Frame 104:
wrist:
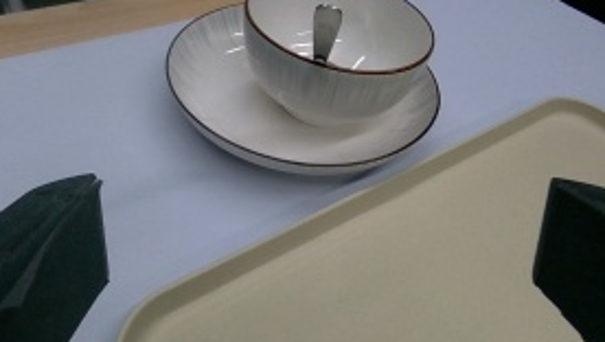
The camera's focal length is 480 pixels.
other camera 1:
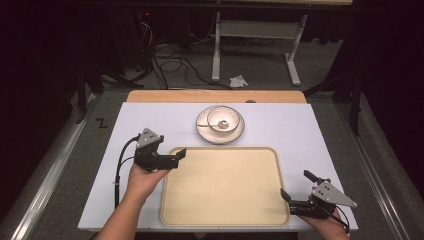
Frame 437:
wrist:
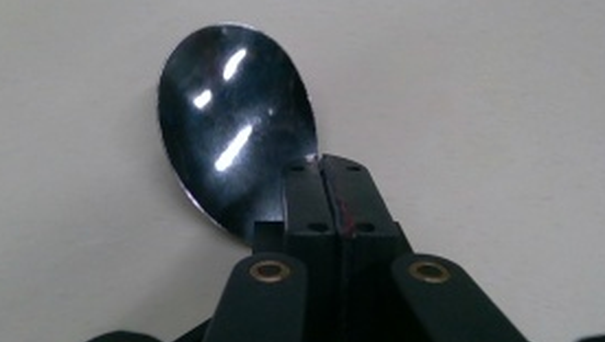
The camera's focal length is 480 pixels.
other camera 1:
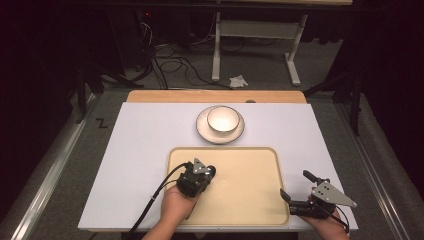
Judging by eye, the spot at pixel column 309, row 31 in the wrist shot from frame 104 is 328 millimeters from the camera.
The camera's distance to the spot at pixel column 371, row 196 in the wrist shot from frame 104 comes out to 272 millimeters.
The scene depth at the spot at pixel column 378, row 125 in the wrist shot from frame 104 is 317 millimeters.
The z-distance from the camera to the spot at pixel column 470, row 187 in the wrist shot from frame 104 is 303 millimeters.
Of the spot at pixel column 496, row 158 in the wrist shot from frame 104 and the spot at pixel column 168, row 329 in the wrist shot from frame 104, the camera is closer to the spot at pixel column 168, row 329 in the wrist shot from frame 104.
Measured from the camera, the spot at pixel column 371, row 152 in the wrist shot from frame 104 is 298 millimeters away.
